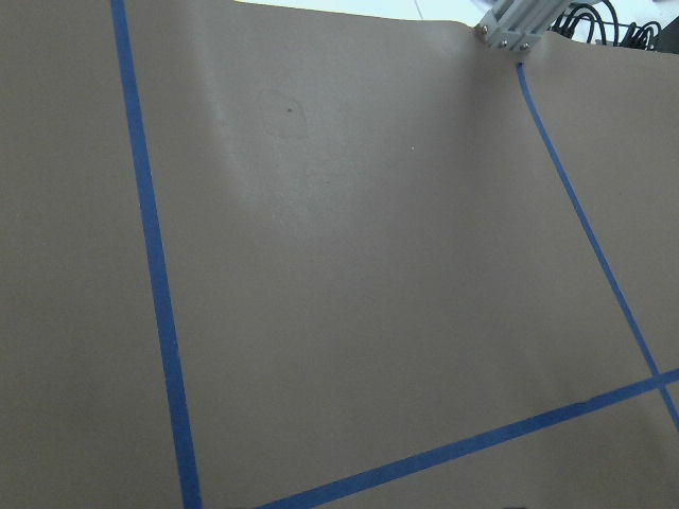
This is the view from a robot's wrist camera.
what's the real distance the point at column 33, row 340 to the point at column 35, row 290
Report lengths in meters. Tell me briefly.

Somewhere around 0.030 m.

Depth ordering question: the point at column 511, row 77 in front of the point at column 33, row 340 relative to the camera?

no

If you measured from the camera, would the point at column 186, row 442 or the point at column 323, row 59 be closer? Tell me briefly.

the point at column 186, row 442

